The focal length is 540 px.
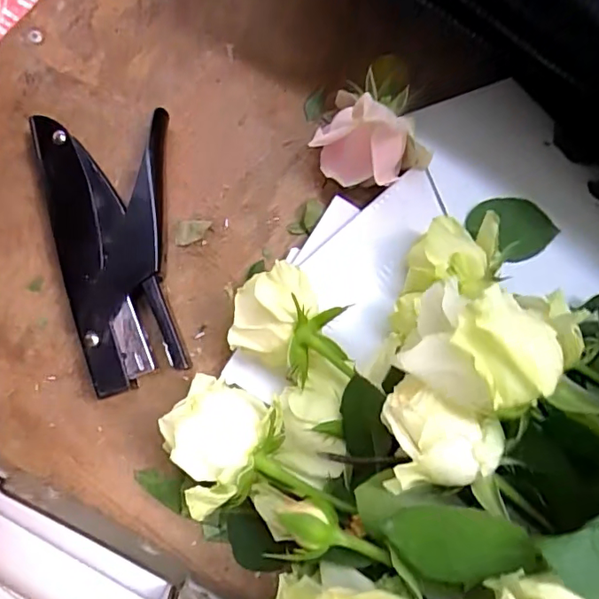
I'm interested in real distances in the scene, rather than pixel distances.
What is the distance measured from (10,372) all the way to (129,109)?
16.1cm

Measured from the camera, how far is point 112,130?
31.1 centimetres

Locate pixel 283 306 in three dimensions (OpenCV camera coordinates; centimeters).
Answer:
(-0.7, 0.3, 25.3)

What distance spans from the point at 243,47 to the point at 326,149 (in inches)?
3.22

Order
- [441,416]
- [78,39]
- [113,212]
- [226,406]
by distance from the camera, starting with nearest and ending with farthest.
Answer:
[441,416] → [226,406] → [113,212] → [78,39]

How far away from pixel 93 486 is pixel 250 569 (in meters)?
0.095

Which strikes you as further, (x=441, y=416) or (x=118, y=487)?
(x=118, y=487)

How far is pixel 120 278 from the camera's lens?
284 mm

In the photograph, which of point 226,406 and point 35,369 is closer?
point 226,406

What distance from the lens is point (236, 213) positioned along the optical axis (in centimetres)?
31.3

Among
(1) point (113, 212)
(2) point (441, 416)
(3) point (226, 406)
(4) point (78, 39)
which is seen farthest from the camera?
(4) point (78, 39)

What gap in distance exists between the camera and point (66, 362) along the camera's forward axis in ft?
0.976

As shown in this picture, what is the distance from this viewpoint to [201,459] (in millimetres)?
248

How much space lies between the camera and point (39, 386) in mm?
294

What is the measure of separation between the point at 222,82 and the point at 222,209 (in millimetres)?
77

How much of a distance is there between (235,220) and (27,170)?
12.1 cm

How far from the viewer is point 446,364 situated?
19.5 centimetres

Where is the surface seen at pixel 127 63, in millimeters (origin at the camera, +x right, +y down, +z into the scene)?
(-101, -139, 319)

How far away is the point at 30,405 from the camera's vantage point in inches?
11.52

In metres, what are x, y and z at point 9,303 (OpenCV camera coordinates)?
(-0.159, 0.002, 0.299)

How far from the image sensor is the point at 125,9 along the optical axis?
32.1 cm

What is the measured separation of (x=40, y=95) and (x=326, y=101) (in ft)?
0.543
